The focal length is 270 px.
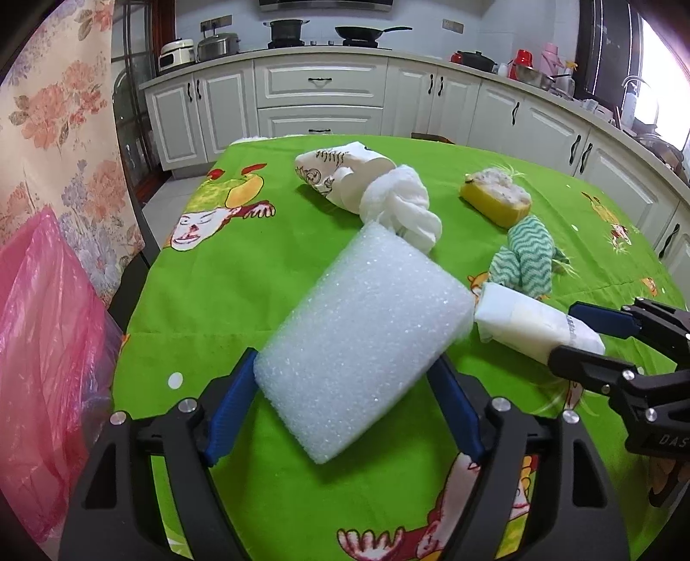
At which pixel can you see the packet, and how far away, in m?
(530, 328), 0.112 m

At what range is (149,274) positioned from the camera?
6.37 inches

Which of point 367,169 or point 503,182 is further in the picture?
point 503,182

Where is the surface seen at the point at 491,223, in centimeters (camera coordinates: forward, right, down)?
(21.6, 13.8, -5.7)

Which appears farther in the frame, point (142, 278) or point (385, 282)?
point (142, 278)

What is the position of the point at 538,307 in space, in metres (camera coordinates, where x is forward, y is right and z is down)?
(0.117, 0.107, 0.013)

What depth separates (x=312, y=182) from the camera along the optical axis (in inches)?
8.02

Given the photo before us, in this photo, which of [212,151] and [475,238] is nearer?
[475,238]

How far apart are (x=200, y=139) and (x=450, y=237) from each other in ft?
5.773

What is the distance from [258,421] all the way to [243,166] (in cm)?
27.1

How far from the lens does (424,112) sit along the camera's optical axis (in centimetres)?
131.0

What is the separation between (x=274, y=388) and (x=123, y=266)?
1.764 feet

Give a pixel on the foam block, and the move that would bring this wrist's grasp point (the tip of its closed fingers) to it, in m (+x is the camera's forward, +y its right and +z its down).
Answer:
(362, 341), offset (-0.042, 0.007, -0.015)

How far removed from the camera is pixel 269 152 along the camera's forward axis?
0.298 metres

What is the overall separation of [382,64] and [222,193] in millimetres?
1452

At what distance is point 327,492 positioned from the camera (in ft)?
0.288

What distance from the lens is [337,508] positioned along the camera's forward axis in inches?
3.27

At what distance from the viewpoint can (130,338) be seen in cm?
12.7

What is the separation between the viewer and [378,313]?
9.0cm
